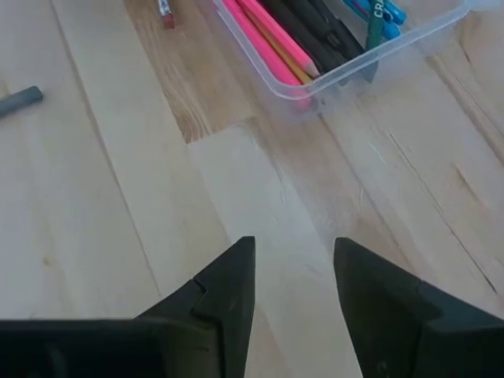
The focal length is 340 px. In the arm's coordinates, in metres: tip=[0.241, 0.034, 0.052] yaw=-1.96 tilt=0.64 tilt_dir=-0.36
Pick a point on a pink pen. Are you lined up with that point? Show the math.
Pink pen: pixel (281, 72)
Spot straight below the gripper: (288, 266)
Error right in the picture: about -0.002 m
Error up in the picture: about 0.108 m
Picture right, in the arm's axes = (cos(yaw), sin(yaw)) = (cos(-1.96), sin(-1.96)) = (-0.379, -0.925)
Picture up, in the arm's axes = (-sin(yaw), cos(yaw)) = (0.925, -0.379)
Move = error right * picture right + error up * picture up = -0.002 * (-0.379, -0.925) + 0.108 * (0.925, -0.379) = (0.101, -0.039) m
Goal = tip + move = (0.241, 0.034) + (0.101, -0.039) = (0.342, -0.005) m
Length of the move = sqrt(0.101^2 + (-0.039)^2) = 0.108 m
Lined up (within 0.02 m)? 0.108 >= 0.02, so no
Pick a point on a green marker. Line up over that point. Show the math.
Green marker: pixel (375, 25)
Spot straight below the gripper: (288, 266)
Error right in the picture: about 0.053 m
Error up in the picture: about 0.139 m
Picture right, in the arm's axes = (cos(yaw), sin(yaw)) = (cos(-1.96), sin(-1.96)) = (-0.379, -0.925)
Picture up, in the arm's axes = (-sin(yaw), cos(yaw)) = (0.925, -0.379)
Move = error right * picture right + error up * picture up = 0.053 * (-0.379, -0.925) + 0.139 * (0.925, -0.379) = (0.108, -0.102) m
Goal = tip + move = (0.241, 0.034) + (0.108, -0.102) = (0.349, -0.068) m
Length of the move = sqrt(0.108^2 + (-0.102)^2) = 0.149 m
Lined up already (within 0.02 m)? 0.149 >= 0.02, so no
